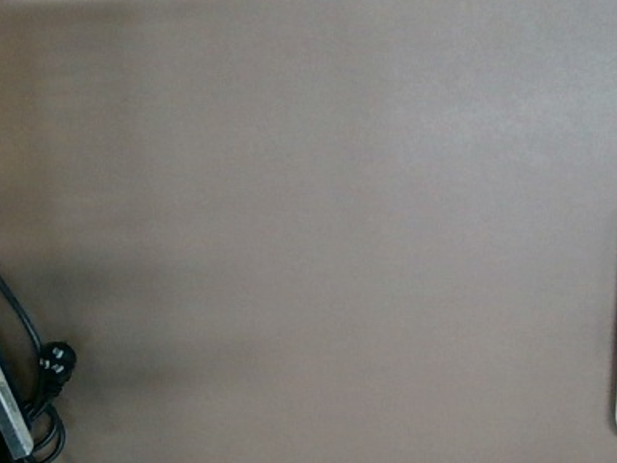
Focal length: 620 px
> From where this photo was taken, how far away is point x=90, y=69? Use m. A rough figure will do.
Looks like 0.59 m.
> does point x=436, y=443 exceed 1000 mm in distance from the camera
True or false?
False
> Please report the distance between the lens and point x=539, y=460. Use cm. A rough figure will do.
Somewhere near 62 cm.
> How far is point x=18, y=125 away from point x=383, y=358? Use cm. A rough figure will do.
Roughly 41 cm in a straight line.
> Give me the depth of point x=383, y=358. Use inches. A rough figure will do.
24 in, roughly.
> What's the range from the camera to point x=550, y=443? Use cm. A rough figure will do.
About 62 cm from the camera.
